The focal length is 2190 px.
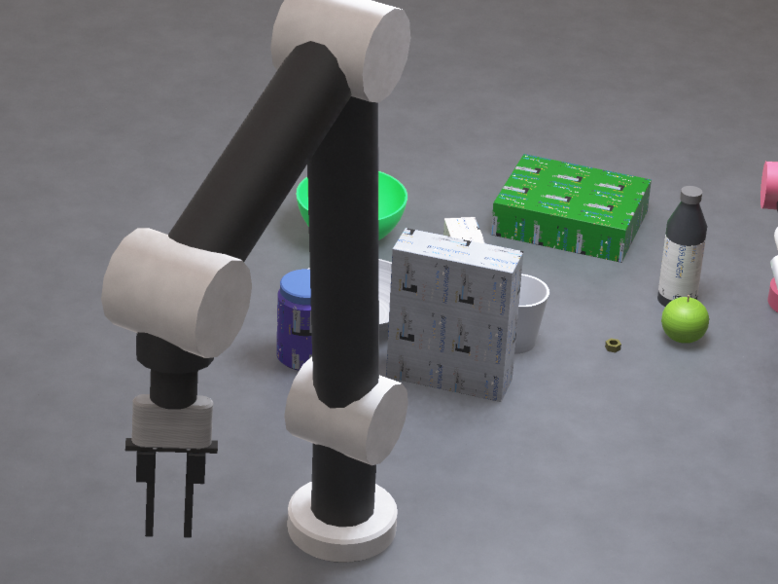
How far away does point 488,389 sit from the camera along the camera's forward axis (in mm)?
2920

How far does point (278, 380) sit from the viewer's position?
2946mm

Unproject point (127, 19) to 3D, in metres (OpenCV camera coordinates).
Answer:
(-0.461, -0.479, 3.859)

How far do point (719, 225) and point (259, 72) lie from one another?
855 mm

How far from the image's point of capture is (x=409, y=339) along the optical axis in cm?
291.7

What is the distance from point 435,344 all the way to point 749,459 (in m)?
0.438

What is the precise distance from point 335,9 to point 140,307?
378 millimetres

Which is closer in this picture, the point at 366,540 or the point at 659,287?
the point at 366,540

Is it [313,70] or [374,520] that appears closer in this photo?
[313,70]

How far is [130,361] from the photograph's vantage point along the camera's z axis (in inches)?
116.84

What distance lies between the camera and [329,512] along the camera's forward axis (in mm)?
2624

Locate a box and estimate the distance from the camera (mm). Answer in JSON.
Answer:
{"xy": [453, 313], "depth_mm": 2875}

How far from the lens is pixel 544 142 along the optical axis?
3.543 meters

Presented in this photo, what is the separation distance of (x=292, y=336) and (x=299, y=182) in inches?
20.44

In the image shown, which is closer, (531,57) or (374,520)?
(374,520)

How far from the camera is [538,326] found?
301.2cm

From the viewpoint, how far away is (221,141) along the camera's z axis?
11.480ft

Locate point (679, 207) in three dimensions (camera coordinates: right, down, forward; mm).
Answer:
(408, -118, 3072)
